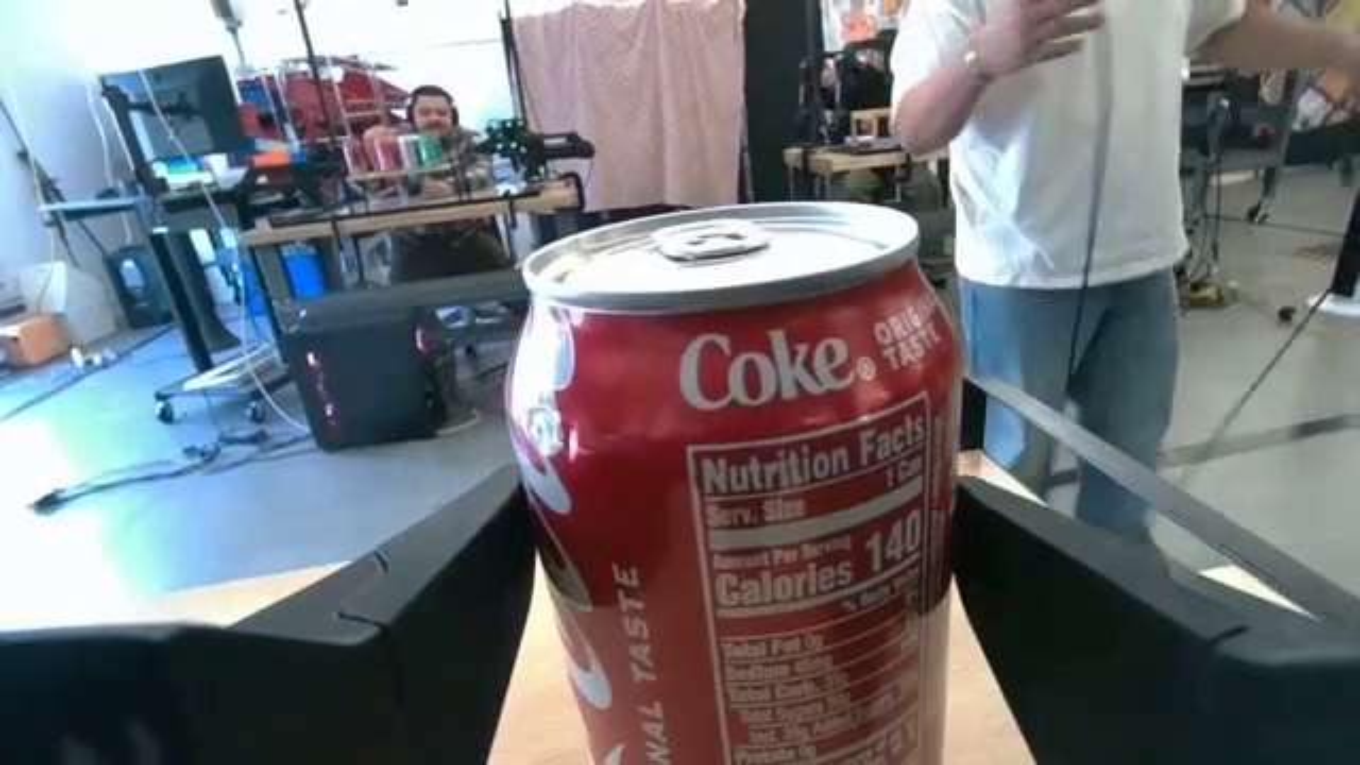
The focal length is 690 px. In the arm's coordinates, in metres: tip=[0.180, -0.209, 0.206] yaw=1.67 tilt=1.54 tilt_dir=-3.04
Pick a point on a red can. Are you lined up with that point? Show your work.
Red can: pixel (732, 530)
Going straight down, the gripper lands at: (760, 498)
Offset right in the image ≈ -0.005 m
Offset up in the image ≈ -0.029 m
Image right, in the arm's axes = (cos(yaw), sin(yaw)) = (cos(1.67), sin(1.67)) = (-0.099, 0.995)
Image up, in the arm's axes = (-sin(yaw), cos(yaw)) = (-0.995, -0.099)
Move = offset right × image right + offset up × image up = -0.005 × (-0.099, 0.995) + (-0.029) × (-0.995, -0.099) = (0.029, -0.002) m
Target = tip + move = (0.180, -0.209) + (0.029, -0.002) = (0.209, -0.211) m
Distance to move = √(0.029² + (-0.002)²) = 0.029 m
Lined up (within 0.02 m)? 0.029 ≥ 0.02, so no
